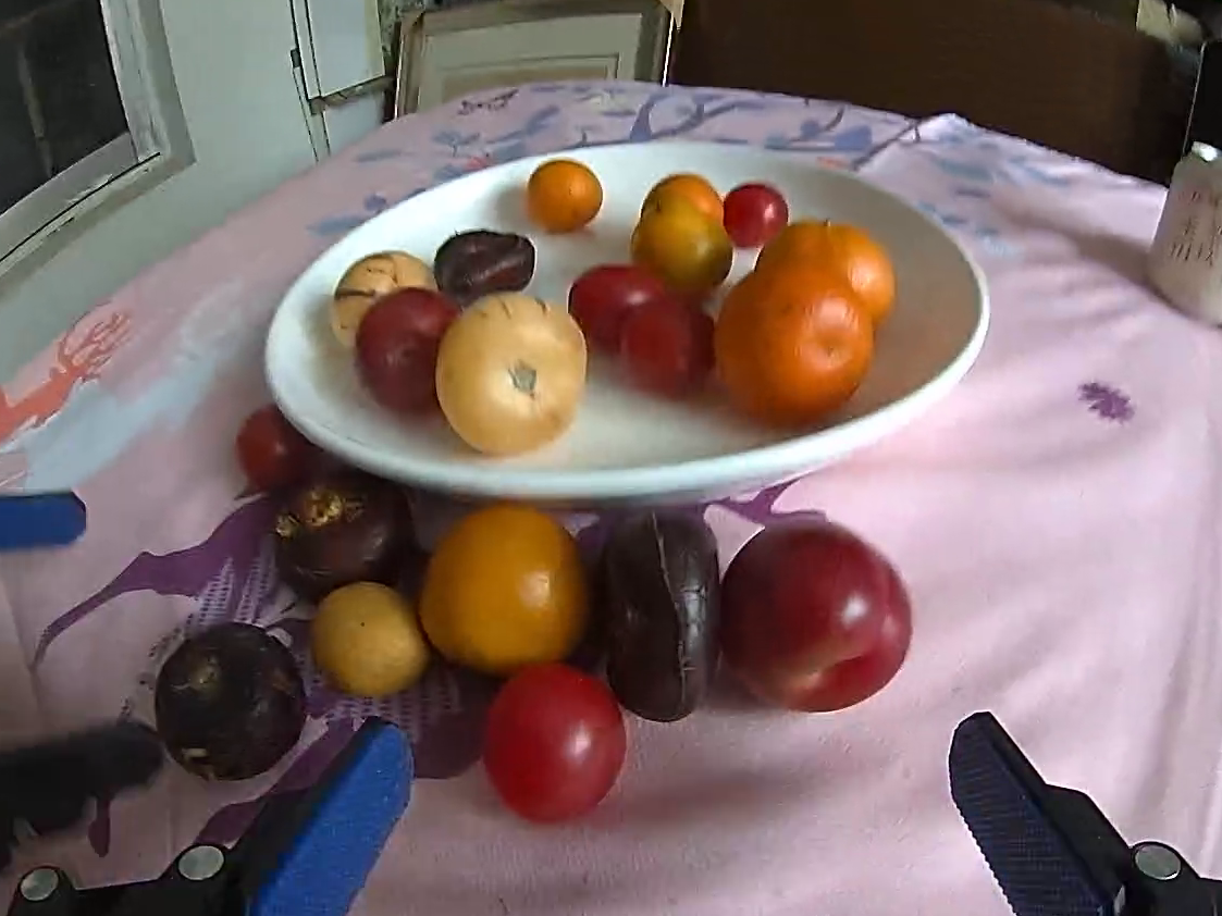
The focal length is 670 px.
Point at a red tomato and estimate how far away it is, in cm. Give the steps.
Position in the image: (554, 741)
Edges: (483, 743), (627, 743)
Apparent size = 627 − 483 = 144 px
True size ≈ 2.7 cm
Distance from the camera = focal length × true size / apparent size = 670 × 2.7 / 144 = 12.6 cm
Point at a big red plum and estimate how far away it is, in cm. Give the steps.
Position in the image: (813, 614)
Edges: (816, 517), (816, 712)
Apparent size = 712 − 517 = 195 px
True size ≈ 3.9 cm
Distance from the camera = focal length × true size / apparent size = 670 × 3.9 / 195 = 13.4 cm
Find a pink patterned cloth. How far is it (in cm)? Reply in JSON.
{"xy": [1167, 608], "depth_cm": 15.5}
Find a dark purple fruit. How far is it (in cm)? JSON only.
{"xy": [230, 700], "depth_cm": 12.0}
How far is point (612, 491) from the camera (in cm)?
13.8
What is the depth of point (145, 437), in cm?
21.6
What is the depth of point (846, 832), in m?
0.12
